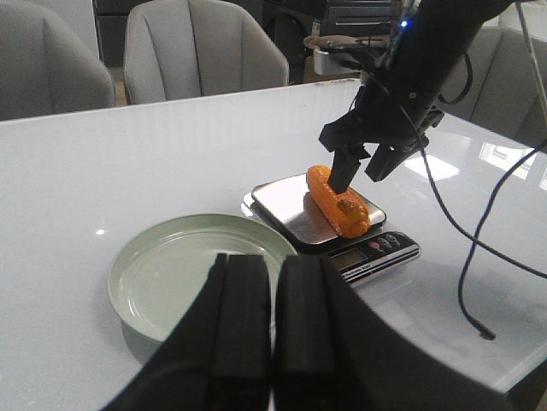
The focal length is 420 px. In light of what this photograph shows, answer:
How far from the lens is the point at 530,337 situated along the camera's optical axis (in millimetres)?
431

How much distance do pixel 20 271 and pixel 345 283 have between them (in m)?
0.466

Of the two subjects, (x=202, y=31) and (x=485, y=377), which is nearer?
(x=485, y=377)

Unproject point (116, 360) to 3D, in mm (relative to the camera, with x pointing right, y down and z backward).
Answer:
(-138, 152, -370)

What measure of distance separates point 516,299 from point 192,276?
36.4cm

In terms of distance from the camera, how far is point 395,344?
0.074m

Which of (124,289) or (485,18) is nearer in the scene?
(485,18)

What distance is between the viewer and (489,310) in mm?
460

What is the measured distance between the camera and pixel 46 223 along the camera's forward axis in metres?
0.532

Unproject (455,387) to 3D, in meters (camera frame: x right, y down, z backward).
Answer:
(0.027, 0.029, -0.062)

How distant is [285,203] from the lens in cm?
53.8

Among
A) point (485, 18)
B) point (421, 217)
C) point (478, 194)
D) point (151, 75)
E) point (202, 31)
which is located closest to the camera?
point (485, 18)

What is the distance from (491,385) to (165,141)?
0.607 metres

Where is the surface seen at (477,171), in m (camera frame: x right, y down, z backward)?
(0.359, -0.026, -0.746)

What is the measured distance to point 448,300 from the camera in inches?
18.42

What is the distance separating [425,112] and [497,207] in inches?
13.29

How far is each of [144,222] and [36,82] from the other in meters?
0.685

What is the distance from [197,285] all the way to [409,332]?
22.2cm

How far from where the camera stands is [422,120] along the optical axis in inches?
15.98

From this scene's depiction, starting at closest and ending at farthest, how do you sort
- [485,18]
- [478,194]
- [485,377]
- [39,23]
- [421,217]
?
[485,18]
[485,377]
[421,217]
[478,194]
[39,23]

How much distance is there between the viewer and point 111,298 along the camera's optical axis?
391 millimetres

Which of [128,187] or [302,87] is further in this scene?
[302,87]

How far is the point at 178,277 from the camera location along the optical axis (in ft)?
1.480
